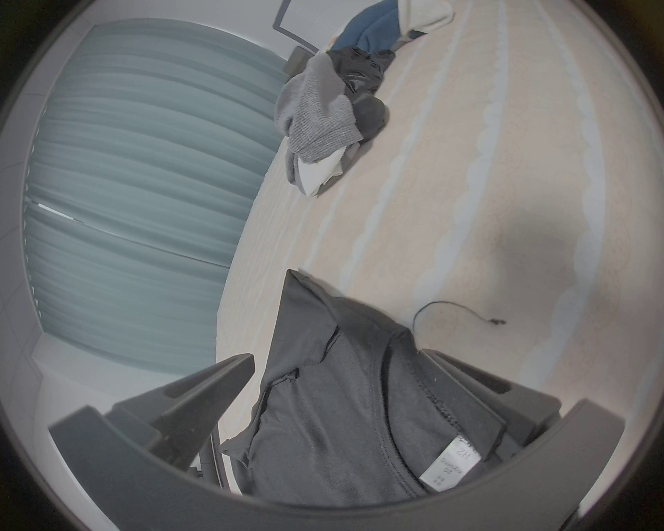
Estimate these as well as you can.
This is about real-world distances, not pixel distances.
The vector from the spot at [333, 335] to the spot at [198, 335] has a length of 202 centimetres.
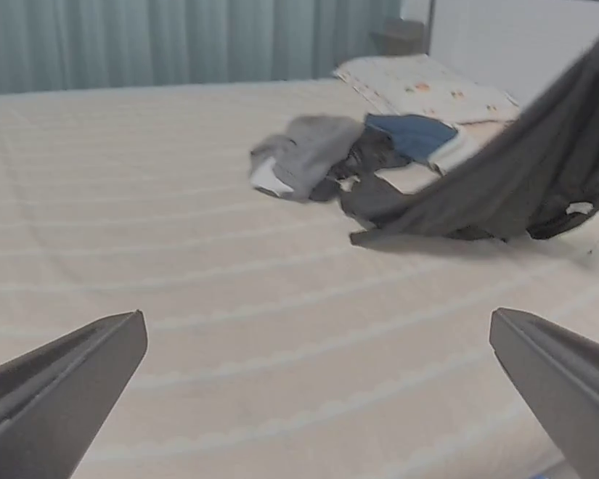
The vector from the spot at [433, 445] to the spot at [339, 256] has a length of 29 centimetres.
